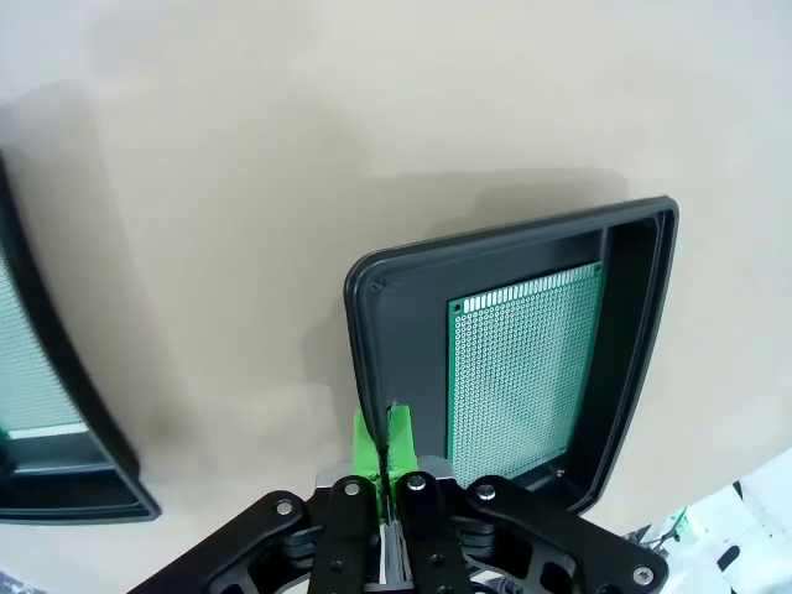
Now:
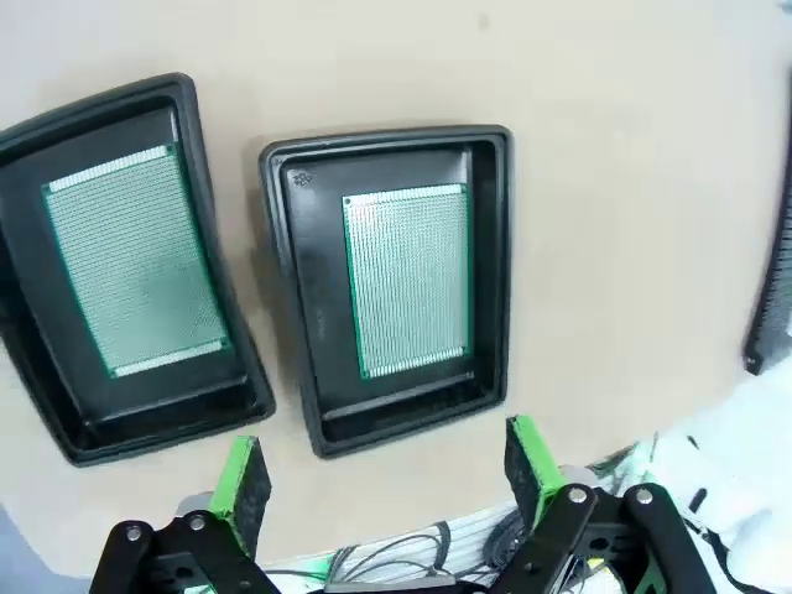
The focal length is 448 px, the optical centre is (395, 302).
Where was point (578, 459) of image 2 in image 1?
hidden
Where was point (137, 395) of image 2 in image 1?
[33, 460]
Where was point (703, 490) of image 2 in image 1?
[735, 548]
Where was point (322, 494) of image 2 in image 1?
hidden
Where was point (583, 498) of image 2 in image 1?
on the gripper
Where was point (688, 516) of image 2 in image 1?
[713, 571]
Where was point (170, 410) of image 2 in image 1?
[63, 482]
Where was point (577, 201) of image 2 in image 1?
hidden
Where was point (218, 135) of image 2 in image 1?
[46, 172]
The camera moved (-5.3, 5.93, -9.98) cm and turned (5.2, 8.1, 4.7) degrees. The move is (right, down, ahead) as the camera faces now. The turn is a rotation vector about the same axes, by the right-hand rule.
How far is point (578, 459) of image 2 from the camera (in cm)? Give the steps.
Match in image 1: hidden, so can't triangulate
Depth by eye ≈ 43.0 cm
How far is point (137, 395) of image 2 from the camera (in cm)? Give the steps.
Match in image 1: (33, 460)
Lens distortion: too large to triangulate
Depth by eye ≈ 23.4 cm
